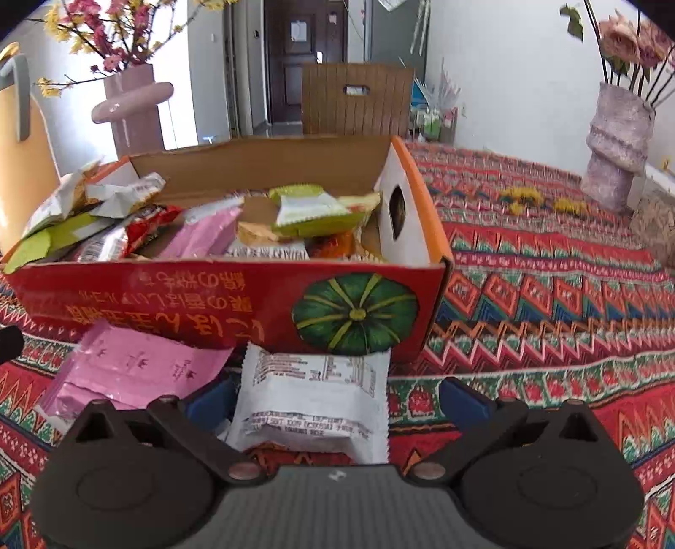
depth to the spot at pixel 506,264 ... 24.6 centimetres.
depth to the white snack packet located at 314,406 ... 12.2 centimetres.
depth to the red box located at 262,304 ... 14.2 centimetres.
depth to the spot at pixel 384,151 ... 29.4 centimetres.
